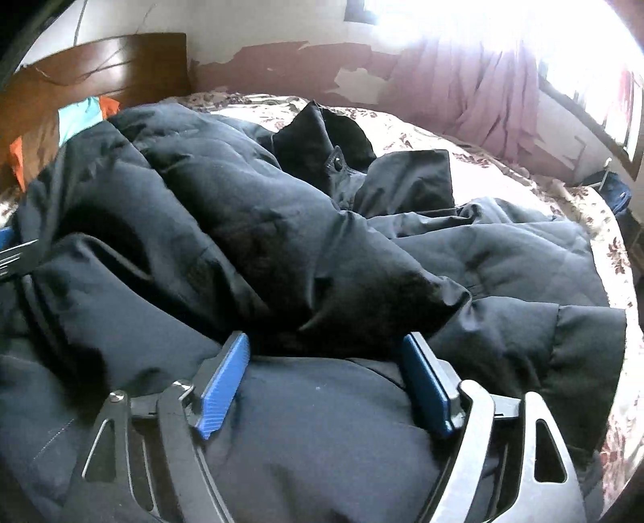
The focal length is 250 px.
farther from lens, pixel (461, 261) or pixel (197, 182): pixel (461, 261)
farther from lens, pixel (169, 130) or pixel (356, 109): pixel (356, 109)
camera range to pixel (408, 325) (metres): 0.10
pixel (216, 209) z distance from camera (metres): 0.09
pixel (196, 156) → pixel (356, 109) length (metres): 0.73
